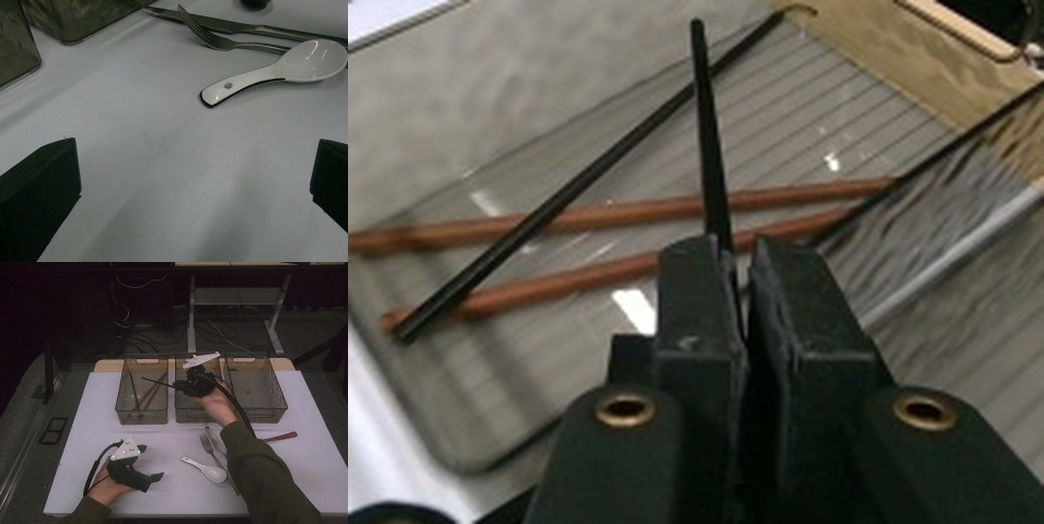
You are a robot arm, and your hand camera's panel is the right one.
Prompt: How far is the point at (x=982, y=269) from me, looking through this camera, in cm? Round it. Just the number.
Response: 20

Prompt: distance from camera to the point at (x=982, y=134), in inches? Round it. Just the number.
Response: 8

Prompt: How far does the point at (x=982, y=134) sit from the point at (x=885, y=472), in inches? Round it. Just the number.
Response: 7

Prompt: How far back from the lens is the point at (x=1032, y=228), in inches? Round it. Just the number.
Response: 8

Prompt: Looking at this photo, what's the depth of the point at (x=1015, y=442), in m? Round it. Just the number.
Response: 0.23

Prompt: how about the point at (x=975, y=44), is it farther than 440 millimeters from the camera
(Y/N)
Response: N

